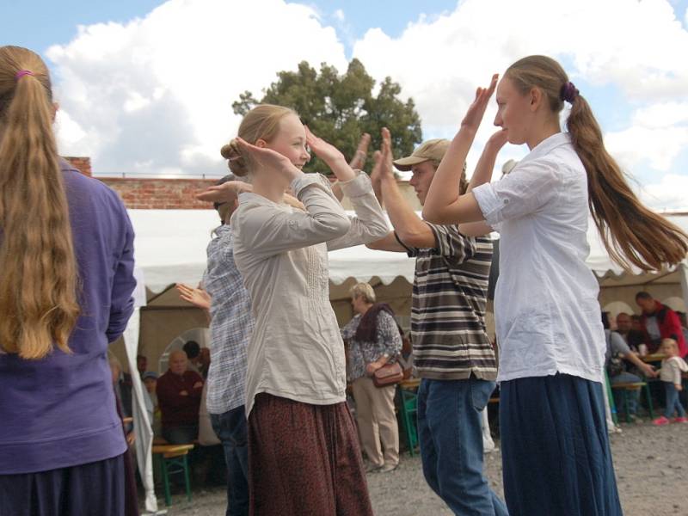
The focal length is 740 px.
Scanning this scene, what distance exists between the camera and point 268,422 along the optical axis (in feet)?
7.55

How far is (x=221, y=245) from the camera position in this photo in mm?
3299

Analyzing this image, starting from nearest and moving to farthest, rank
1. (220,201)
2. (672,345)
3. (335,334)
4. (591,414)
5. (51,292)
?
(51,292)
(591,414)
(335,334)
(220,201)
(672,345)

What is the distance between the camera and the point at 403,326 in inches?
452

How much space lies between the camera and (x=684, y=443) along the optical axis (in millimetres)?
7941

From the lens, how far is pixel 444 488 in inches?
121

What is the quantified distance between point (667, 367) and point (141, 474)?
22.9 feet

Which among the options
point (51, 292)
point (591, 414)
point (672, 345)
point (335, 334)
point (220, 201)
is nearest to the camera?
point (51, 292)

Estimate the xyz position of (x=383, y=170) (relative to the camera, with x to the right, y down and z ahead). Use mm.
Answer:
(155, -339, 2877)

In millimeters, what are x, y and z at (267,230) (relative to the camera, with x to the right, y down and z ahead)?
(-247, -87, 2373)

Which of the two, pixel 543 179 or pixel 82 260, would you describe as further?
pixel 543 179

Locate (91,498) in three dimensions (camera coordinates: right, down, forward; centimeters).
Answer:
(-57, 54, 168)

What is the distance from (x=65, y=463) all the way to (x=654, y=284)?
13.5 metres

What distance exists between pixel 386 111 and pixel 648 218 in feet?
95.0

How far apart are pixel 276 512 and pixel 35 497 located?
83cm

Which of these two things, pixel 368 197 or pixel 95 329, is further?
pixel 368 197

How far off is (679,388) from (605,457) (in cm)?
867

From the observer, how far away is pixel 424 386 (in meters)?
3.26

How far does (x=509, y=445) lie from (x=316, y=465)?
1.92ft

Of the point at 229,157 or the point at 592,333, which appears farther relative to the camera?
the point at 229,157

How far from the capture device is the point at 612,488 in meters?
2.08

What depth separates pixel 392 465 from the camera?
7812mm

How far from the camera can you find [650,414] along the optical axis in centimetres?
1007
